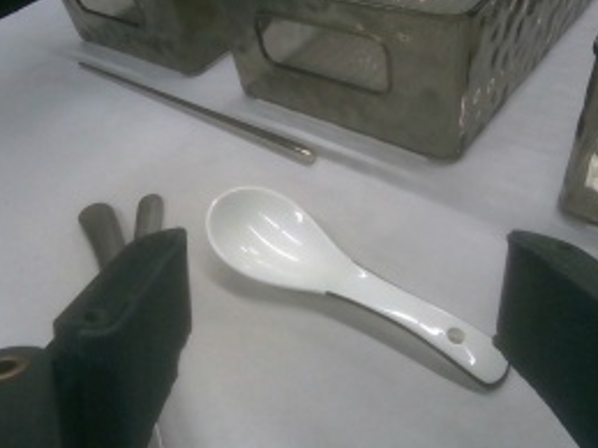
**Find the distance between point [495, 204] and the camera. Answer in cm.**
22.8 cm.

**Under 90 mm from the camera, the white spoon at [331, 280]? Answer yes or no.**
No.

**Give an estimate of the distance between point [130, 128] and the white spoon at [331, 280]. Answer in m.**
0.186 m.

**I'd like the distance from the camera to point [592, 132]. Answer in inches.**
7.2 in.

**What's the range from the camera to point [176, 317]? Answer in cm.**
9.0 cm.

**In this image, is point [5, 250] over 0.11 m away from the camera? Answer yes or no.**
Yes.

